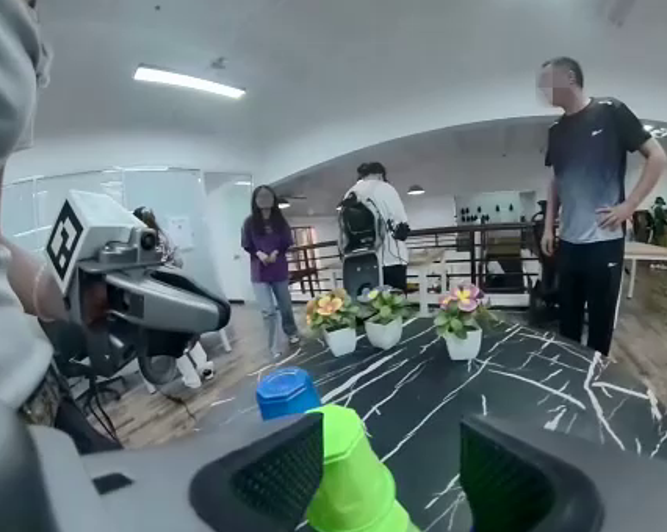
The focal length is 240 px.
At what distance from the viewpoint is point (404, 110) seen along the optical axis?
2406 millimetres

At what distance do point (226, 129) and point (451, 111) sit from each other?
3292 mm

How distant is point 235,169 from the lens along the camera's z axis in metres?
3.776

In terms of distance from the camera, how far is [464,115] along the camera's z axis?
206.2 centimetres

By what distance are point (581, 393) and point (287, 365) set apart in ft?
1.950

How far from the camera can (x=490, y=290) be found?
2.586 m

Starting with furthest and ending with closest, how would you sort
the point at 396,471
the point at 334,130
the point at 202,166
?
the point at 202,166 → the point at 334,130 → the point at 396,471

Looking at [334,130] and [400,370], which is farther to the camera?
[334,130]

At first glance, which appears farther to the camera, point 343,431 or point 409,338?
point 409,338

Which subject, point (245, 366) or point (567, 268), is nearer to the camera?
point (567, 268)

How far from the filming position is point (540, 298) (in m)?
1.550

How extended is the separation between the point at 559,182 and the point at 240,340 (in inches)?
131.23

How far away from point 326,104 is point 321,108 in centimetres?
9.1

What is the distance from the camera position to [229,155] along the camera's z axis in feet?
12.084

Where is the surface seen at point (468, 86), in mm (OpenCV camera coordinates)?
(1277, -1947, 1944)

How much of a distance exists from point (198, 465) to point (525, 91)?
308.4 cm

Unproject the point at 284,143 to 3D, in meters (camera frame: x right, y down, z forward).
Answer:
(-0.793, -1.852, 3.535)

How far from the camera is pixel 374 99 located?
256.2cm

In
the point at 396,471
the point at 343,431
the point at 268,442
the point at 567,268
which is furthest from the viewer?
the point at 567,268

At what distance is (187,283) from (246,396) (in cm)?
32.4

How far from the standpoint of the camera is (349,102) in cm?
275.0

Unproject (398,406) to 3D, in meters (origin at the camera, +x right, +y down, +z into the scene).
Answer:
(0.095, 0.221, 0.323)

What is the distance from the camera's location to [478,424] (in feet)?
0.234
